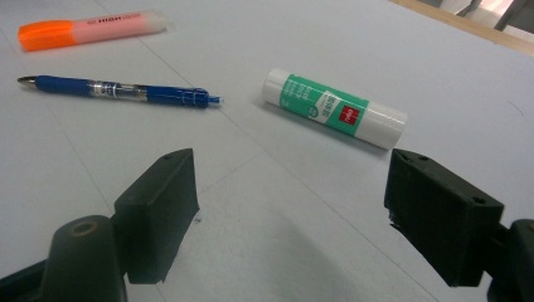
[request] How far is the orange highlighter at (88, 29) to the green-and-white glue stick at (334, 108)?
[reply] 0.227 metres
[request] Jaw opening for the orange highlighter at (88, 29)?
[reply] 0.022 metres
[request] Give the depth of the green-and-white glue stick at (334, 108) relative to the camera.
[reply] 0.179 metres
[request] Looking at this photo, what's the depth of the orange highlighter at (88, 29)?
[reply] 0.242 metres
